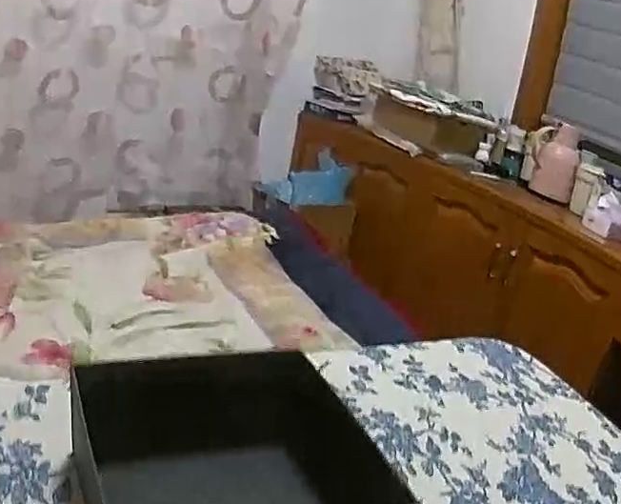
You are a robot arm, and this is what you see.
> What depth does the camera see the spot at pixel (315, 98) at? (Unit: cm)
About 239.8 cm.
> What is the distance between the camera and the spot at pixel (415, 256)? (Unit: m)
The spot at pixel (415, 256) sits about 1.873 m away.
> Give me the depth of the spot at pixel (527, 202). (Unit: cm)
Somewhere near 162.2 cm.
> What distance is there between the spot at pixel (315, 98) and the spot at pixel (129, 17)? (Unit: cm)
Roughly 83.1 cm.
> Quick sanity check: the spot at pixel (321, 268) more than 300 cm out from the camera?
No
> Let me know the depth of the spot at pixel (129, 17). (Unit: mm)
Depth: 1898 mm.
